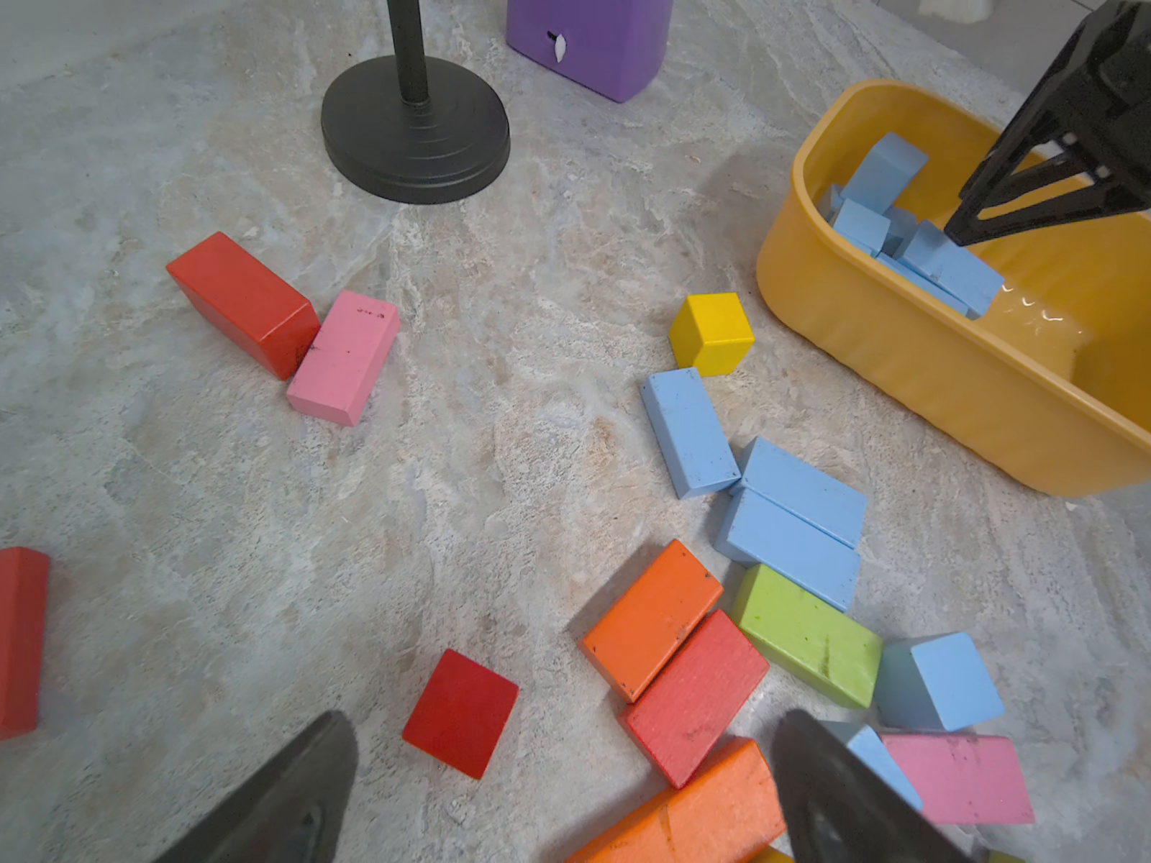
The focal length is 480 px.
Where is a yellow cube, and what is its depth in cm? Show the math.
Pixel: (713, 336)
Endpoints: (670, 337), (752, 332)
Size in pixels = sqrt((752 - 670)^2 + (337 - 332)^2) = 82 px
Real size: about 4.0 cm
Depth = focal length * real size / size in pixels = 480 * 4.0 / 82 = 23.4 cm
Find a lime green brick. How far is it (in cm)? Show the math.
Pixel: (805, 636)
Endpoints: (788, 669), (829, 605)
Size in pixels = sqrt((829 - 788)^2 + (669 - 605)^2) = 76 px
Real size: about 3.1 cm
Depth = focal length * real size / size in pixels = 480 * 3.1 / 76 = 19.6 cm
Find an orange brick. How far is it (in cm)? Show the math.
Pixel: (647, 624)
Endpoints: (603, 675), (703, 567)
Size in pixels = sqrt((703 - 603)^2 + (675 - 567)^2) = 147 px
Real size: about 5.7 cm
Depth = focal length * real size / size in pixels = 480 * 5.7 / 147 = 18.6 cm
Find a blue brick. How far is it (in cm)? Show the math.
Pixel: (767, 534)
Endpoints: (725, 517), (856, 579)
Size in pixels = sqrt((856 - 725)^2 + (579 - 517)^2) = 145 px
Real size: about 6.2 cm
Depth = focal length * real size / size in pixels = 480 * 6.2 / 145 = 20.5 cm
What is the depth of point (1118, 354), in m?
0.28
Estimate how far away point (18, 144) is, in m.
0.26
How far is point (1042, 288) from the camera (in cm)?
30.4
